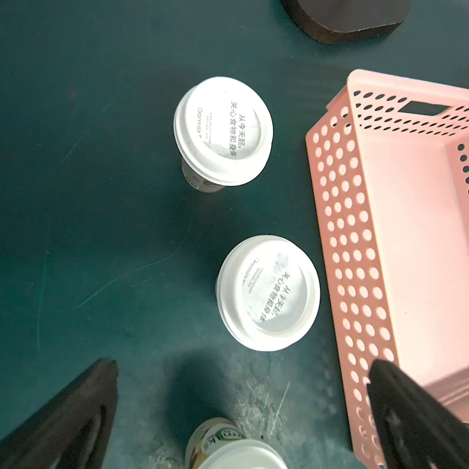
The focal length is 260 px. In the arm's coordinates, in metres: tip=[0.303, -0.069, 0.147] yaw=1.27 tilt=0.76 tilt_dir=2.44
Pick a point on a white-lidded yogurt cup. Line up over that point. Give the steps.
White-lidded yogurt cup: pixel (223, 131)
Spot straight below the gripper: (188, 326)
Error right in the image ≈ 0.009 m
Error up in the image ≈ 0.133 m
Image right, in the arm's axes = (cos(yaw), sin(yaw)) = (cos(1.27), sin(1.27)) = (0.296, 0.955)
Image up, in the arm's axes = (-sin(yaw), cos(yaw)) = (-0.955, 0.296)
Move = error right · image right + error up · image up = 0.009 · (0.296, 0.955) + 0.133 · (-0.955, 0.296) = (-0.124, 0.048) m
New position = tip + move = (0.303, -0.069) + (-0.124, 0.048) = (0.179, -0.021) m
Length of the move = √((-0.124)² + 0.048²) = 0.133 m
Lined up already (within 0.02 m)? 0.133 ≥ 0.02, so no
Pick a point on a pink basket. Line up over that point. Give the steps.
Pink basket: pixel (450, 295)
Spot straight below the gripper: (188, 326)
Error right in the image ≈ 0.320 m
Error up in the image ≈ 0.020 m
Image right, in the arm's axes = (cos(yaw), sin(yaw)) = (cos(1.27), sin(1.27)) = (0.296, 0.955)
Image up, in the arm's axes = (-sin(yaw), cos(yaw)) = (-0.955, 0.296)
Move = error right · image right + error up · image up = 0.320 · (0.296, 0.955) + 0.020 · (-0.955, 0.296) = (0.076, 0.312) m
New position = tip + move = (0.303, -0.069) + (0.076, 0.312) = (0.379, 0.243) m
Length of the move = √(0.076² + 0.312²) = 0.321 m
Lined up already (within 0.02 m)? 0.321 ≥ 0.02, so no
